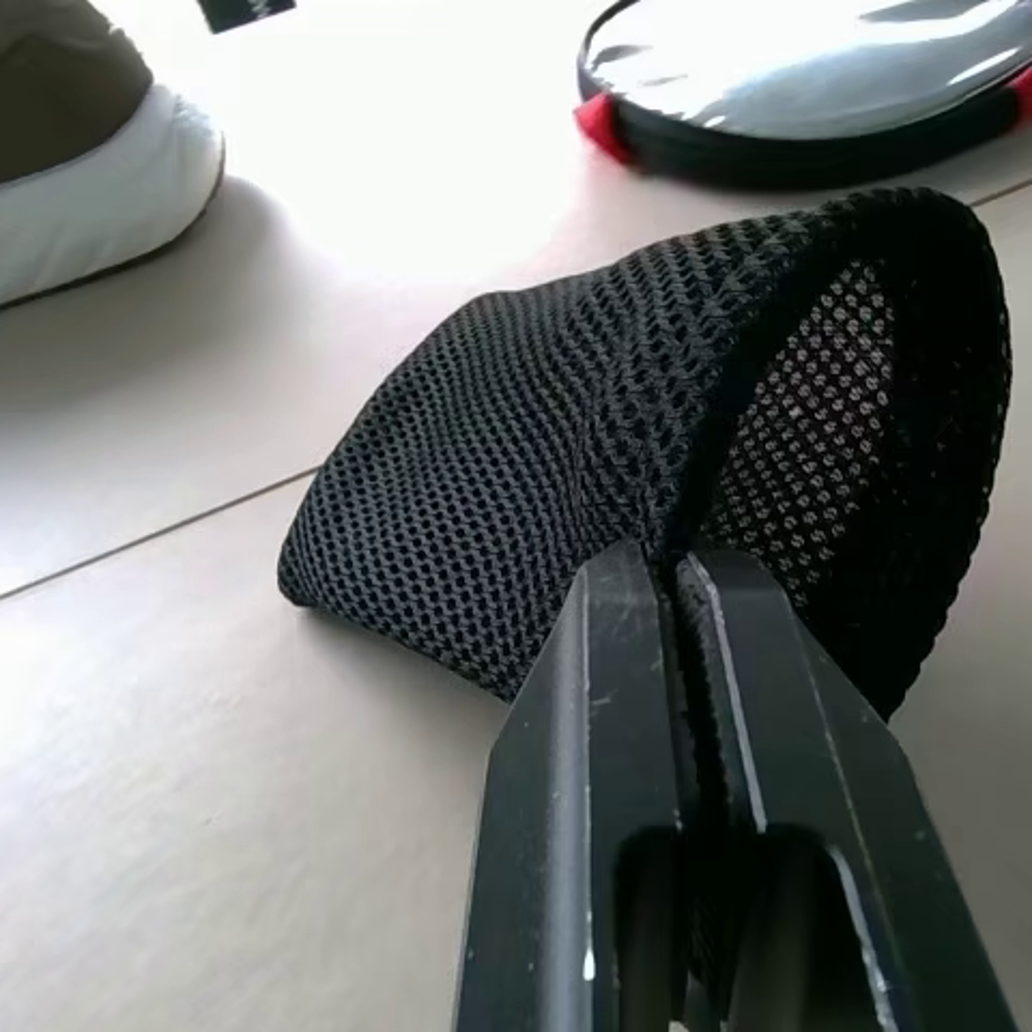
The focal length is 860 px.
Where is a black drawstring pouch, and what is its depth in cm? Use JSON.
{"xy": [663, 446], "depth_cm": 9.8}
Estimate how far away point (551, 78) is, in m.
0.367
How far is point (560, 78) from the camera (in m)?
0.365
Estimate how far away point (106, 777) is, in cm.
17.7
